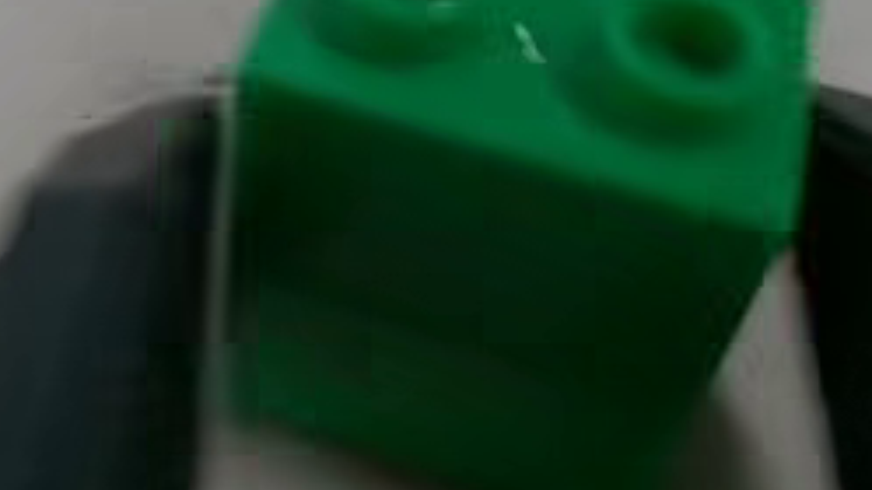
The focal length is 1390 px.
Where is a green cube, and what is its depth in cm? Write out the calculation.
Location: (530, 82)
Edge pixels: (254, 37), (792, 226)
Span in the image = √((792 − 254)² + (226 − 37)²) = 570 px
Real span ≈ 3.4 cm
Depth = focal length × real span / span in the image = 1390 × 3.4 / 570 = 8.3 cm
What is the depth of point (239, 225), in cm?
9.3
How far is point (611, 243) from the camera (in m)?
0.082
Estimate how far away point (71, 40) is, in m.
0.125
